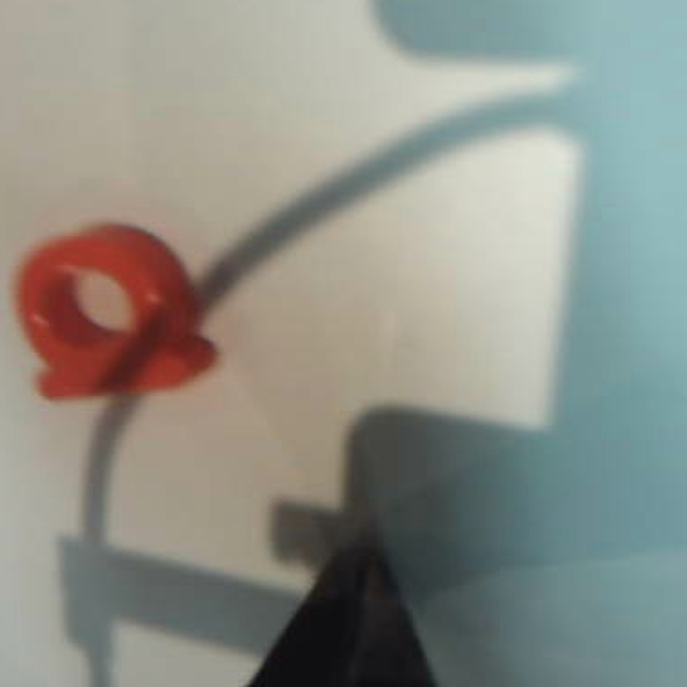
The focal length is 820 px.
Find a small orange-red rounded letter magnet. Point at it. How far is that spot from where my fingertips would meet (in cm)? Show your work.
Where the fingertips would meet: pixel (360, 570), depth ≈ 9.6 cm
Small orange-red rounded letter magnet: pixel (159, 355), depth ≈ 10.4 cm
Ahead = object depth − fingertip depth = 10.4 − 9.6 = 0.8 cm
Right of the fingertips ≈ -2.6 cm
Down from the fingertips ≈ -2.4 cm
Distance = √(ahead² + right² + down²) = √(0.8² + (-2.6)² + (-2.4)²) = 3.6 cm
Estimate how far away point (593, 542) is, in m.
0.094
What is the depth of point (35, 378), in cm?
11.5
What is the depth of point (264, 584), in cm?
11.1
